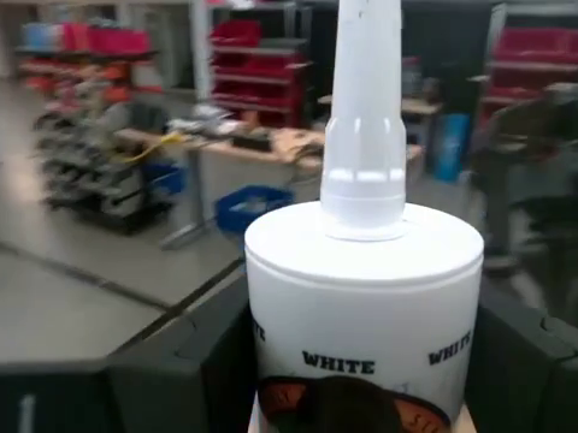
| d_depth(the point at (188,77), the point at (128,268)) | 9 feet |
| the point at (522,254) camera depth | 1 foot |
| distance between the point at (330,190) and the point at (188,77) | 19 feet |
| the point at (271,143) camera range | 7 feet |
